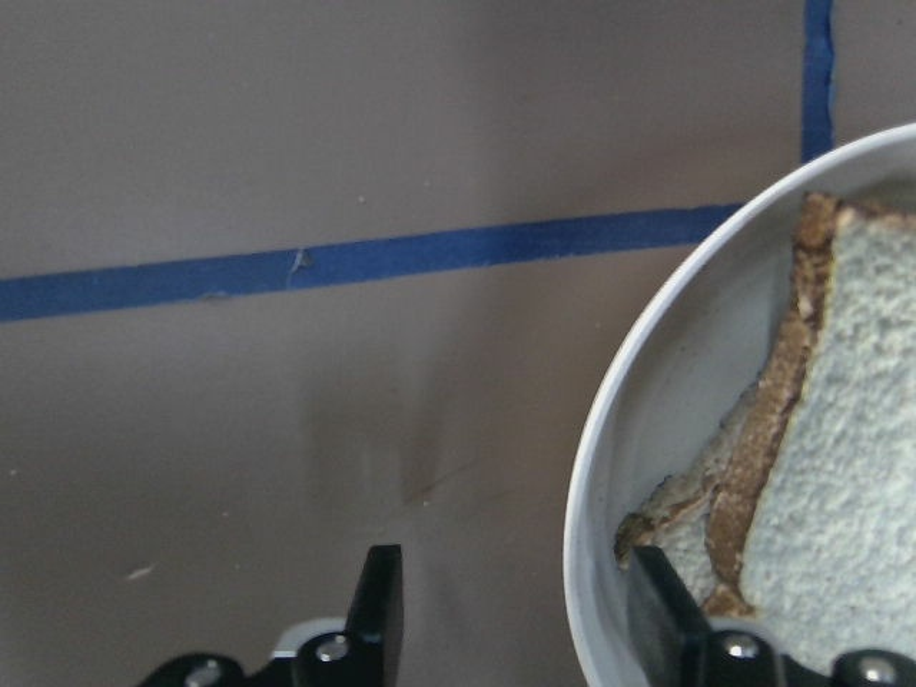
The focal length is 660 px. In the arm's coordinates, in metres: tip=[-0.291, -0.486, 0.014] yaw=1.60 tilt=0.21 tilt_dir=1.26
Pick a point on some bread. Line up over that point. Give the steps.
Bread: at (793, 537)
Going straight down, the gripper lands at: (488, 534)
Error right in the image ≈ 0.067 m
Error up in the image ≈ 0.009 m
Image right, in the arm's axes = (cos(yaw), sin(yaw)) = (cos(1.60), sin(1.60)) = (-0.029, 1.000)
Image up, in the arm's axes = (-sin(yaw), cos(yaw)) = (-1.000, -0.029)
Move = error right × image right + error up × image up = 0.067 × (-0.029, 1.000) + 0.009 × (-1.000, -0.029) = (-0.011, 0.067) m
Goal = tip + move = (-0.291, -0.486) + (-0.011, 0.067) = (-0.302, -0.419) m
Distance to move = √((-0.011)² + 0.067²) = 0.068 m
Lined up already (within 0.02 m)? 0.068 ≥ 0.02, so no
